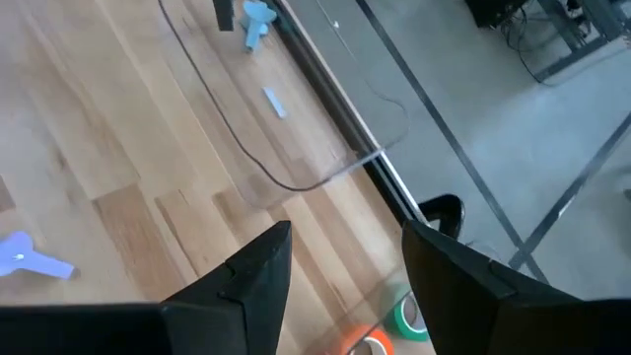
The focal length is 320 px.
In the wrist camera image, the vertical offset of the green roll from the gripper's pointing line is 209 mm down.
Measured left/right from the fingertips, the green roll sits 79 mm right.
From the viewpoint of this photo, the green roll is 335 mm away.
